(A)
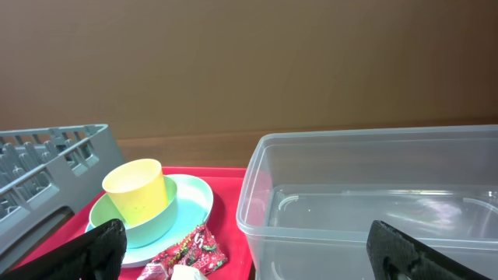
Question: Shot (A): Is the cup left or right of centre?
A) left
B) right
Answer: A) left

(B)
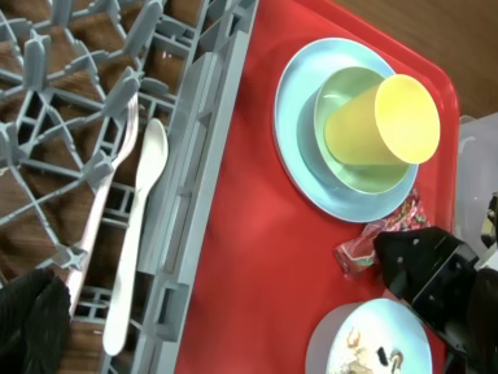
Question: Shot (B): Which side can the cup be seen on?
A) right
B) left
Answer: A) right

